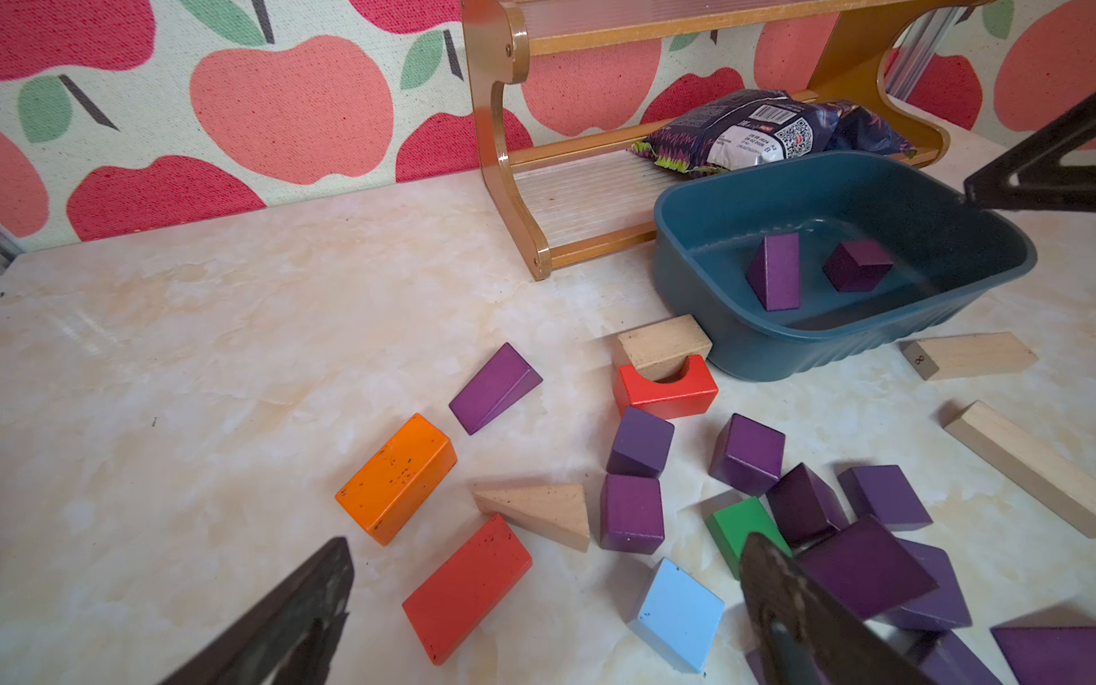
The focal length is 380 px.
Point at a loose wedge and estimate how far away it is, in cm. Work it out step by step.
Pixel: (494, 398)
Edges: (460, 422), (525, 360)
Size in the image = √((525 − 460)² + (422 − 360)²) = 90 px
Actual size ≈ 5.9 cm
Distance = focal length × actual size / size in the image = 380 × 5.9 / 90 = 24.9 cm
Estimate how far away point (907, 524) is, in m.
0.21
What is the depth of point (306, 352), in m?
0.30
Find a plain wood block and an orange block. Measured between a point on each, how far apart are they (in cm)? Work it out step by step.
Plain wood block: pixel (662, 343), depth ≈ 26.5 cm
Orange block: pixel (395, 478), depth ≈ 20.9 cm
Difference across the image ≈ 17.6 cm
Depth difference = 26.5 − 20.9 = 5.6 cm
Distance = √(difference across the image² + depth difference²) = √(17.6² + 5.6²) = 18.5 cm
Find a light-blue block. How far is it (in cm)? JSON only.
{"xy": [679, 612], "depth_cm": 17.0}
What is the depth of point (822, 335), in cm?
22.0
